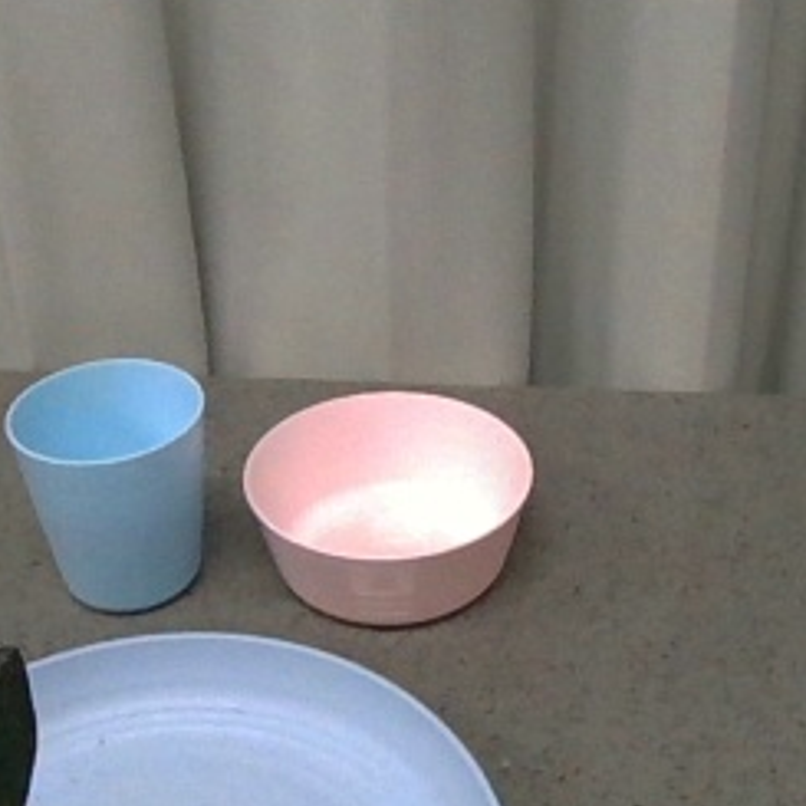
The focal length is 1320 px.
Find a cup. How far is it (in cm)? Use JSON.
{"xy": [133, 472], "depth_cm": 49.3}
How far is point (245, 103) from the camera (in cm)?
63.1
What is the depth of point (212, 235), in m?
0.68
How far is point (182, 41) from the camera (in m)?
0.62
